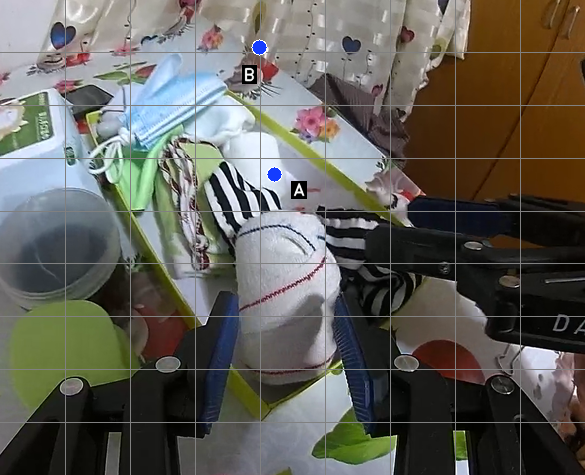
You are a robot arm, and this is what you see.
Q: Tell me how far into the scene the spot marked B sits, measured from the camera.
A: The spot marked B appears at a camera distance of 56.3 cm.
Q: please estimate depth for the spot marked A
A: In camera coordinates, the spot marked A has a depth of 25.0 cm.
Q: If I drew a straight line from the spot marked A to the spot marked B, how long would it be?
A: The direct distance between the spot marked A and the spot marked B works out to 44.9 cm.
